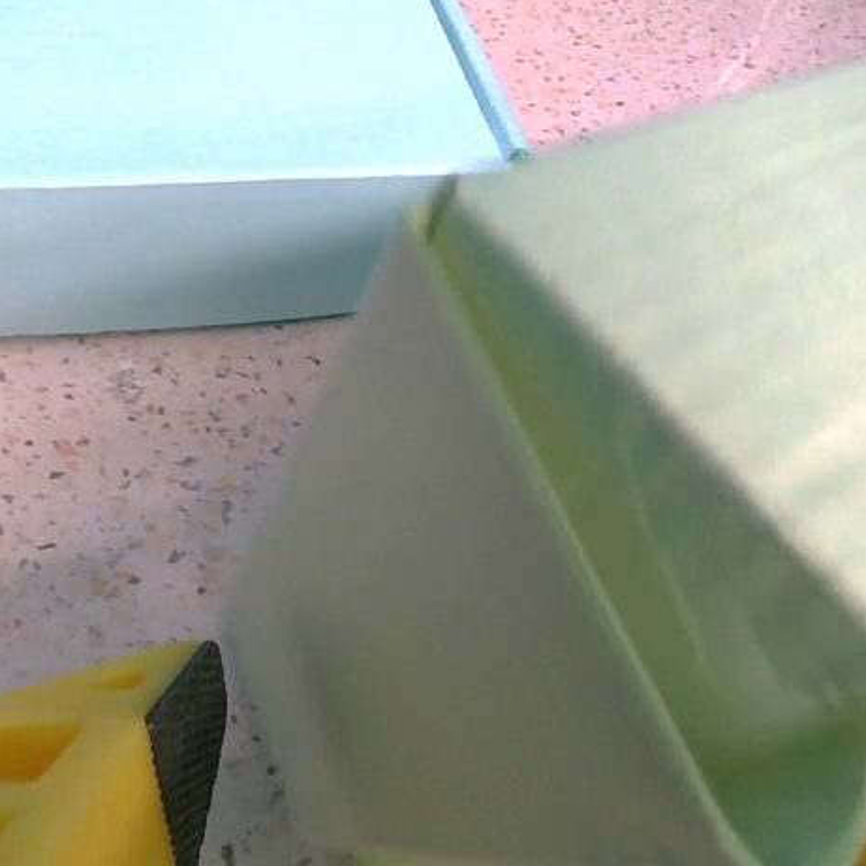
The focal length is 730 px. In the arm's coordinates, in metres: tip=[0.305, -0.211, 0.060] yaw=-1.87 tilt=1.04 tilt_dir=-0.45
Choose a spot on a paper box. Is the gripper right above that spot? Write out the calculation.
Paper box: at (34, 147)
Spot straight below the gripper: (334, 737)
Offset right in the image ≈ -0.067 m
Offset up in the image ≈ 0.091 m
Image right, in the arm's axes = (cos(yaw), sin(yaw)) = (cos(-1.87), sin(-1.87)) = (-0.295, -0.956)
Image up, in the arm's axes = (-sin(yaw), cos(yaw)) = (0.956, -0.295)
Move = offset right · image right + offset up · image up = -0.067 · (-0.295, -0.956) + 0.091 · (0.956, -0.295) = (0.107, 0.037) m
New position = tip + move = (0.305, -0.211) + (0.107, 0.037) = (0.412, -0.174) m
Length of the move = √(0.107² + 0.037²) = 0.113 m
Lined up (within 0.02 m)? 0.113 ≥ 0.02, so no
